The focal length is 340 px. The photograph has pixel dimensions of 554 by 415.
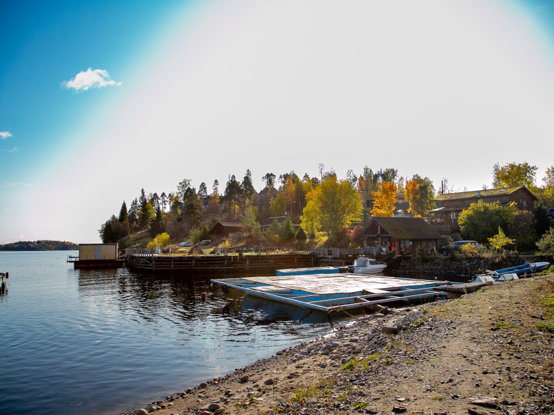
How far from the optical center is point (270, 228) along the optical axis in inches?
2823

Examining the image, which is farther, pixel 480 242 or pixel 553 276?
pixel 480 242

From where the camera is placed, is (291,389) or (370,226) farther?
(370,226)

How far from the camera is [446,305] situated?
56.3ft

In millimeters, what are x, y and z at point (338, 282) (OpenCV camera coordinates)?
(5329, 6495, 29631)

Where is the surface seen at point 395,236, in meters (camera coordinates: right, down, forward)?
(16.15, 4.01, 46.35)

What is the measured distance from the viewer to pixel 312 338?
16.9 metres

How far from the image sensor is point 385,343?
453 inches

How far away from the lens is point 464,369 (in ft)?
26.8

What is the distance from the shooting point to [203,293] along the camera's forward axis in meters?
28.9

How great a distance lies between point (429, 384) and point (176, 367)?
9.94 metres

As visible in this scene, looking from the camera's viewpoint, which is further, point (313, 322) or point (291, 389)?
point (313, 322)

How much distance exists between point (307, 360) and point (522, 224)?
4713cm

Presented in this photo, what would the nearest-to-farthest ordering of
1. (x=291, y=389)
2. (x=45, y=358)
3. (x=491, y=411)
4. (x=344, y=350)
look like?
(x=491, y=411) < (x=291, y=389) < (x=344, y=350) < (x=45, y=358)

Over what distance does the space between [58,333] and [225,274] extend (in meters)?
30.0

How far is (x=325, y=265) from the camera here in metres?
51.9

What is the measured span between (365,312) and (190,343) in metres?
10.9

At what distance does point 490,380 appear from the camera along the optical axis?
741 centimetres

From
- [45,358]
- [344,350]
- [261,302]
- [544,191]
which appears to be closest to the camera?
[344,350]

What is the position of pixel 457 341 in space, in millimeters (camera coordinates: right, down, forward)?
(5488, 4089, 10291)

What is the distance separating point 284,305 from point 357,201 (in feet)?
139

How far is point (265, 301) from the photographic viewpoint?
26109 millimetres

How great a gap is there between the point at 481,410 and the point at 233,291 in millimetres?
28690
